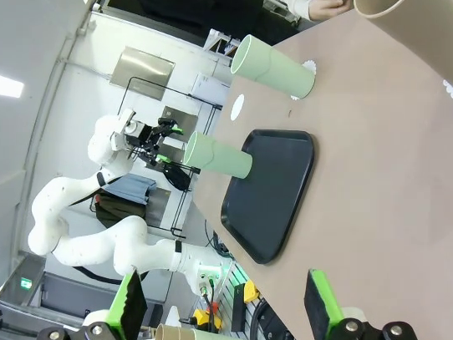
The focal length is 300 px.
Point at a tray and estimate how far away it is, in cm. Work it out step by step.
Position in the image: (271, 195)
Edges: (245, 250), (288, 130)
Span in pixels = sqrt((288 - 245)**2 + (250 - 130)**2) = 127 px
Actual span ~ 26.4 cm
Depth = focal length * actual span / span in pixels = 300 * 26.4 / 127 = 62.4 cm
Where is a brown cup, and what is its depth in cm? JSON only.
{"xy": [417, 31], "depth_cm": 19.4}
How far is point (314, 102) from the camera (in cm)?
55.8
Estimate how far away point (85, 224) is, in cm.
409.5
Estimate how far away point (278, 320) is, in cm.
67.9
